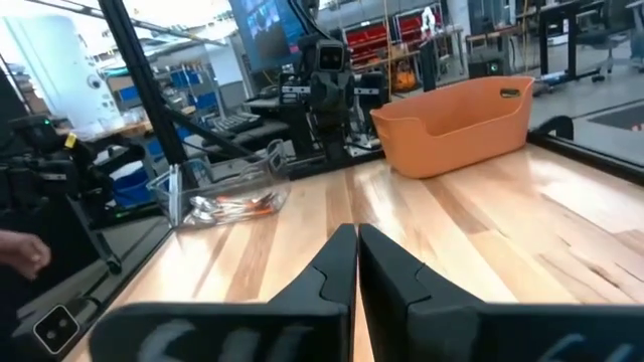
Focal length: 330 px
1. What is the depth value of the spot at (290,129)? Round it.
Approx. 4 ft.
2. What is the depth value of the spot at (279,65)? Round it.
Approx. 5 ft.
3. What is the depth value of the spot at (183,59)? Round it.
Approx. 14 ft.
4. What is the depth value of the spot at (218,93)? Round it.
Approx. 14 ft.
